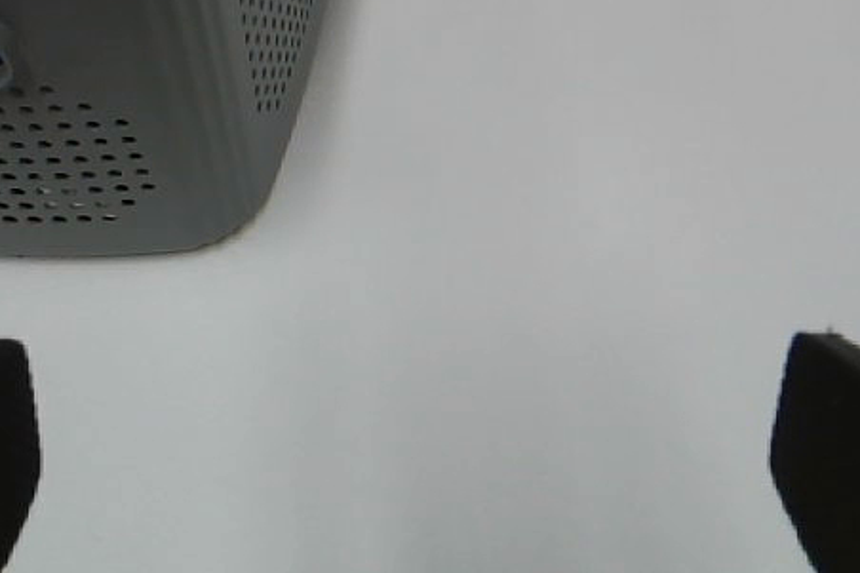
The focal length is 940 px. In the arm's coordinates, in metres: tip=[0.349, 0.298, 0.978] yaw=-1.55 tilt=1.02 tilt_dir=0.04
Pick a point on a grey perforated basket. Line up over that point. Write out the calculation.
Grey perforated basket: at (166, 84)
Where the gripper would land: below the image
Offset right in the image ≈ -0.085 m
Offset up in the image ≈ 0.178 m
Image right, in the arm's axes = (cos(yaw), sin(yaw)) = (cos(-1.55), sin(-1.55)) = (0.021, -1.000)
Image up, in the arm's axes = (-sin(yaw), cos(yaw)) = (1.000, 0.021)
Move = offset right * image right + offset up * image up = -0.085 * (0.021, -1.000) + 0.178 * (1.000, 0.021) = (0.176, 0.089) m
Target = tip + move = (0.349, 0.298) + (0.176, 0.089) = (0.525, 0.387) m
Distance to move = sqrt(0.176^2 + 0.089^2) = 0.197 m
Lined up to begin with (within 0.02 m)? 0.197 >= 0.02, so no
